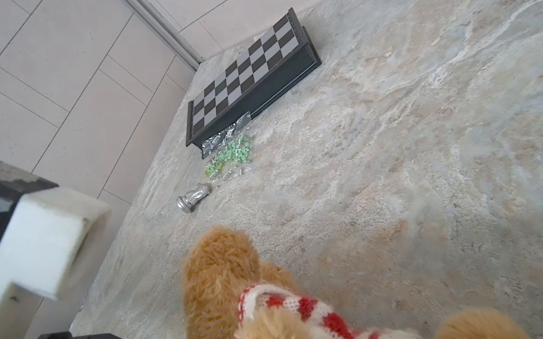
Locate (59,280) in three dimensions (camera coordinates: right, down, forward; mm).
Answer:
(-66, 33, 96)

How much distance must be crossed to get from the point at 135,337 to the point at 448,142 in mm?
448

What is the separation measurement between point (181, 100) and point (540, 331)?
808 millimetres

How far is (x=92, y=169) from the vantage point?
68.1 cm

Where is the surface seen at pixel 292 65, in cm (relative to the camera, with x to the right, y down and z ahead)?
(3.1, -13.9, 47.7)

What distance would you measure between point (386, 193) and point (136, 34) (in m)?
0.703

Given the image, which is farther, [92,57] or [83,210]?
[92,57]

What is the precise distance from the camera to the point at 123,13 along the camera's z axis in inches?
29.38

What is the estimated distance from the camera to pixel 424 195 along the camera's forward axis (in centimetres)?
27.4

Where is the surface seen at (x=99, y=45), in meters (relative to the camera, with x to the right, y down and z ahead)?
(-0.371, -0.247, 0.708)

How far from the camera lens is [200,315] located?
0.634 ft

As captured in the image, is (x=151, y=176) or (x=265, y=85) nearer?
(x=265, y=85)

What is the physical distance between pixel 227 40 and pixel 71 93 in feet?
1.146

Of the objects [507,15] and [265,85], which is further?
[265,85]

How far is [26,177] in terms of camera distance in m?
0.108

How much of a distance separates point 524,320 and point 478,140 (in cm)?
13.7

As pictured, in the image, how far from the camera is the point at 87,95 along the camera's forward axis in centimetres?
68.5

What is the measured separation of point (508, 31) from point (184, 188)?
0.473 m

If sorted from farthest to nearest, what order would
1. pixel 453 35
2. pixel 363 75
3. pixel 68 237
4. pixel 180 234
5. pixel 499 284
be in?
pixel 180 234, pixel 363 75, pixel 453 35, pixel 499 284, pixel 68 237

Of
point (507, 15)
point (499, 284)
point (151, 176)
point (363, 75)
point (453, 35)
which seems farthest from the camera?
point (151, 176)

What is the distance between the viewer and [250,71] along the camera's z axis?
524 millimetres

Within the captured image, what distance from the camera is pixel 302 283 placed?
11.96 inches

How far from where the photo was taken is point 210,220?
455 mm
